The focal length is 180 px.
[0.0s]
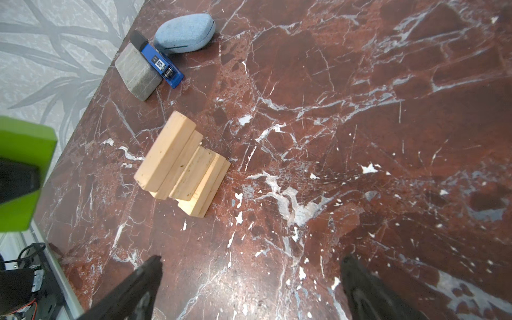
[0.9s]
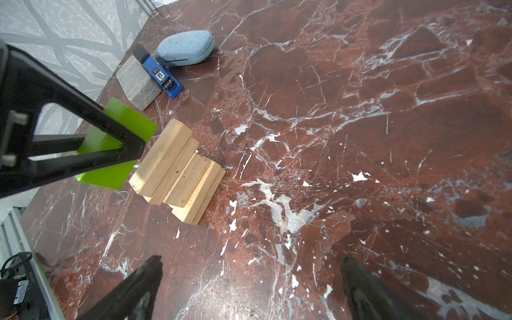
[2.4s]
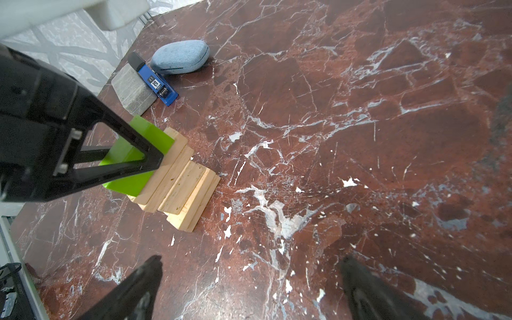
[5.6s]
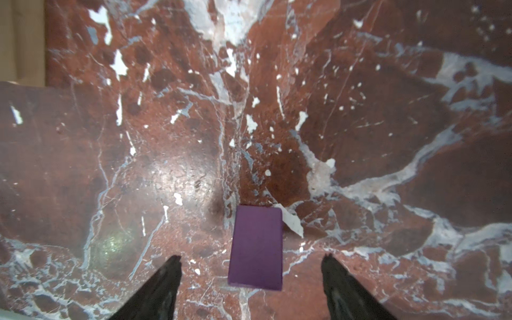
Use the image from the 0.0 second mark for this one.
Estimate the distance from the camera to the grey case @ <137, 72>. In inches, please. 14.5 inches
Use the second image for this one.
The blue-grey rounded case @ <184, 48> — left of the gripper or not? yes
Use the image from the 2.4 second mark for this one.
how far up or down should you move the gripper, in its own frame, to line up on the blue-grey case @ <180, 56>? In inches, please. up by 3.9 inches
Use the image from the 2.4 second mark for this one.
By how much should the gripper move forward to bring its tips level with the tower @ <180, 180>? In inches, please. 4.3 inches
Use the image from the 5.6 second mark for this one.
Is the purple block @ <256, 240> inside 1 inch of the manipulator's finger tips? yes
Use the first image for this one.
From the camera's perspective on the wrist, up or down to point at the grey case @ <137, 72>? up
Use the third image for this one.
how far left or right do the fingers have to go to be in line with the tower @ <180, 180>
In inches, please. left by 2.9 inches
